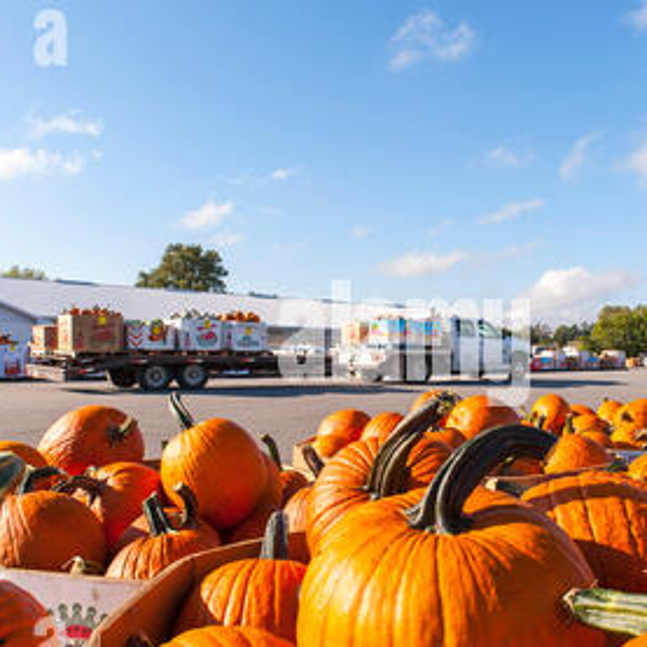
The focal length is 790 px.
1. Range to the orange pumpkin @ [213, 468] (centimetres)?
177.1 cm
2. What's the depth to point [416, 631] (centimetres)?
118.4 cm
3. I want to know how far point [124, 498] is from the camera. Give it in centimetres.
175.8 cm
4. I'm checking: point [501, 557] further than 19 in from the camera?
yes
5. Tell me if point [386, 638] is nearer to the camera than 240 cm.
yes
